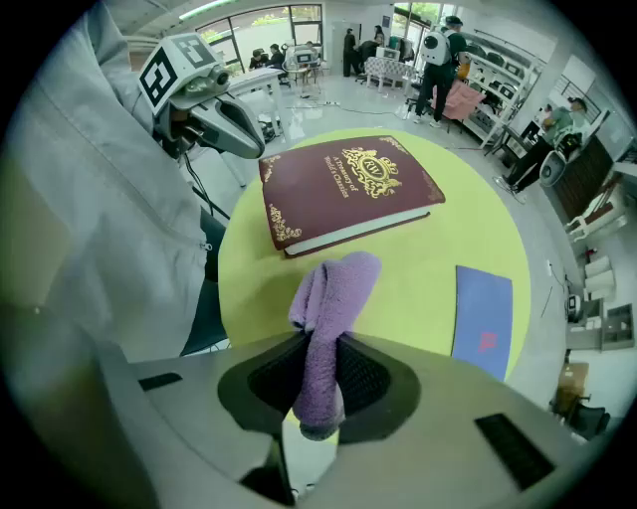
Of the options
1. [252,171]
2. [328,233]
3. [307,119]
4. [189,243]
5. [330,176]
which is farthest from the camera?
[307,119]

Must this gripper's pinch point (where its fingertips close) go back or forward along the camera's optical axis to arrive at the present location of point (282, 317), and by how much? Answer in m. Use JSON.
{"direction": "forward", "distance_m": 0.062}

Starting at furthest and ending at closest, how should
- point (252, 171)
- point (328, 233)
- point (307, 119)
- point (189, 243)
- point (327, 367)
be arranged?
point (307, 119)
point (252, 171)
point (189, 243)
point (328, 233)
point (327, 367)

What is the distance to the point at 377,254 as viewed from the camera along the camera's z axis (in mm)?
188

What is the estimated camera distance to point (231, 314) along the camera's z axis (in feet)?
0.56

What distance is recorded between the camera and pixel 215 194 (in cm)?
119.2

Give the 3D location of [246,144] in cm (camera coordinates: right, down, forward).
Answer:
(-9.3, -13.7, 14.8)

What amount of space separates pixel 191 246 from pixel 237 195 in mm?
1221

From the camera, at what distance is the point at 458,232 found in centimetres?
19.2

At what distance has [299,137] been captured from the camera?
1440 mm

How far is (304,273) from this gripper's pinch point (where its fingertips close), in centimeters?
8.2

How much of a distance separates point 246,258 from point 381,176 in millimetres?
209

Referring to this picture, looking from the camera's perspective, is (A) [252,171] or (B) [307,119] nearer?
(A) [252,171]

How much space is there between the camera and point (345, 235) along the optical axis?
0.599 feet

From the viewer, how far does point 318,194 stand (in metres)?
0.16

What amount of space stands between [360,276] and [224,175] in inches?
69.65

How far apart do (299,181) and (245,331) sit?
0.20 meters

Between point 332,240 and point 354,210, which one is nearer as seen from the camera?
point 354,210

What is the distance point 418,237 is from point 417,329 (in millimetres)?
126

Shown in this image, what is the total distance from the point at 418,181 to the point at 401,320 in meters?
0.18

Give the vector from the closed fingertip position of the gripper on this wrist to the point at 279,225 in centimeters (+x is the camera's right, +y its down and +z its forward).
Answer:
(-3.7, -8.5, 4.4)

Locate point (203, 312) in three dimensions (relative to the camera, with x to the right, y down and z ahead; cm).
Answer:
(-21.6, 10.5, 22.1)

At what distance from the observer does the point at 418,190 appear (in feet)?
0.53

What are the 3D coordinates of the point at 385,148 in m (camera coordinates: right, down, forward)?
(0.098, -0.163, 0.189)

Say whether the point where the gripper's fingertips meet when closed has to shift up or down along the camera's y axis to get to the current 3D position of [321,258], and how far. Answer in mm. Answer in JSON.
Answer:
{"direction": "up", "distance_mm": 48}

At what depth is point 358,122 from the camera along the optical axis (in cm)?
155.9

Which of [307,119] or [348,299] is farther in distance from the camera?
[307,119]
